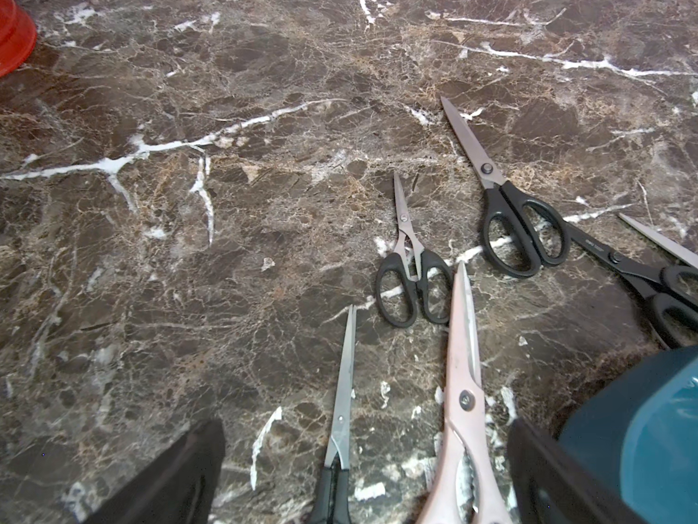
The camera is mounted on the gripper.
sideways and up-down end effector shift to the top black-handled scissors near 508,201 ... right by 11.5 centimetres; up by 1.4 centimetres
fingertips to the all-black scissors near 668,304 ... 26.8 centimetres
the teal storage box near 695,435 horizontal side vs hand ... right
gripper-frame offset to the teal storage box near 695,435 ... right by 22.5 centimetres; down by 10.6 centimetres; forward by 7.5 centimetres
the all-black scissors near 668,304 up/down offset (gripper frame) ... down by 4.5 centimetres
